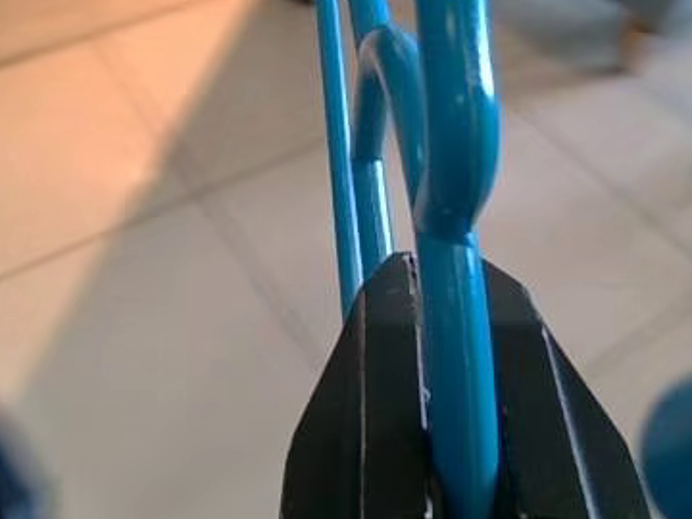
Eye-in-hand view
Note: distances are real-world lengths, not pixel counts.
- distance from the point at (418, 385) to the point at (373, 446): 0.008 m
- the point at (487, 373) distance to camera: 0.070 m
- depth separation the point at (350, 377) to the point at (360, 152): 0.049 m
